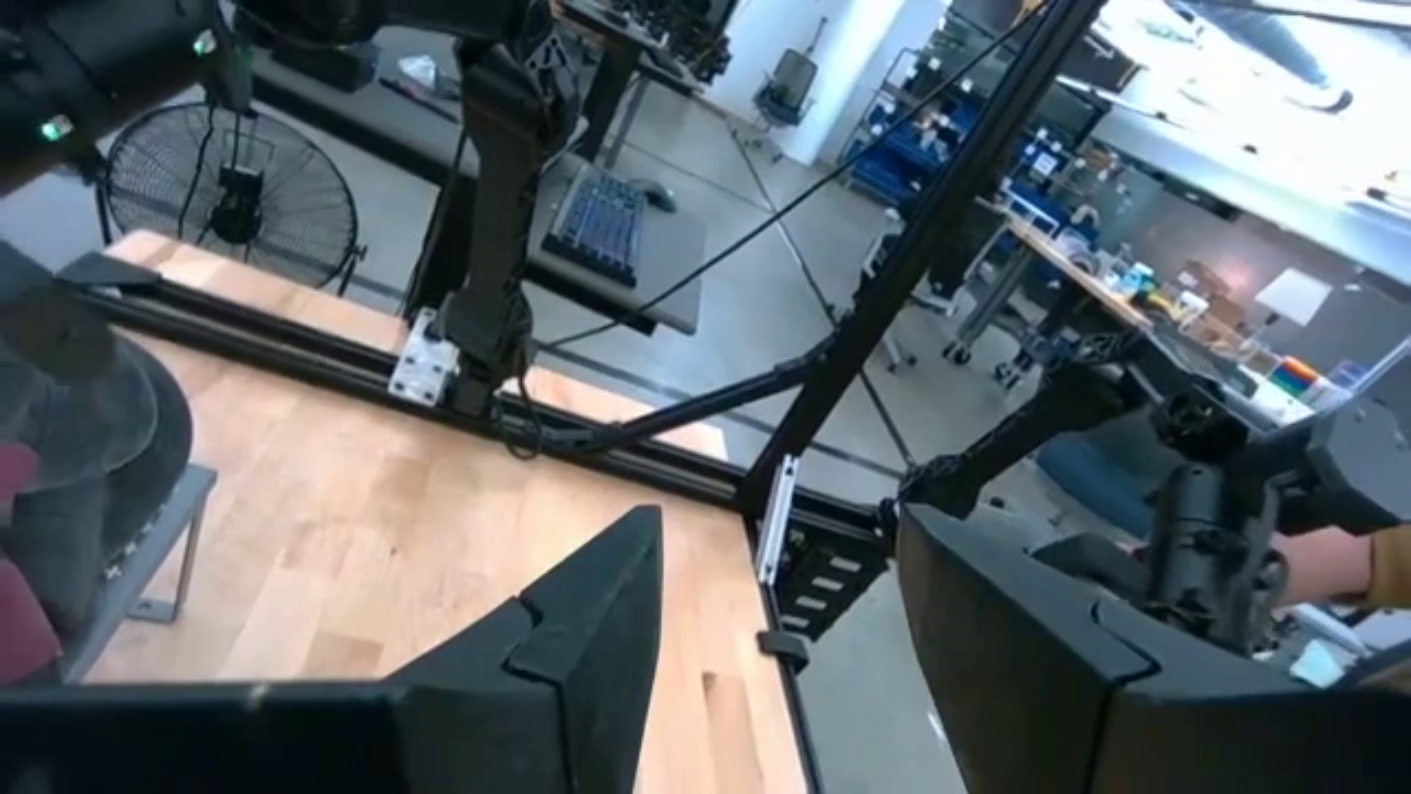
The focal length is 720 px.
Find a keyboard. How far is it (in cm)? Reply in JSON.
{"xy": [596, 232], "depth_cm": 121.1}
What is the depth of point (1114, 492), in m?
2.71
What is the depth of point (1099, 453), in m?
2.87
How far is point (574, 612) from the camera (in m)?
0.07
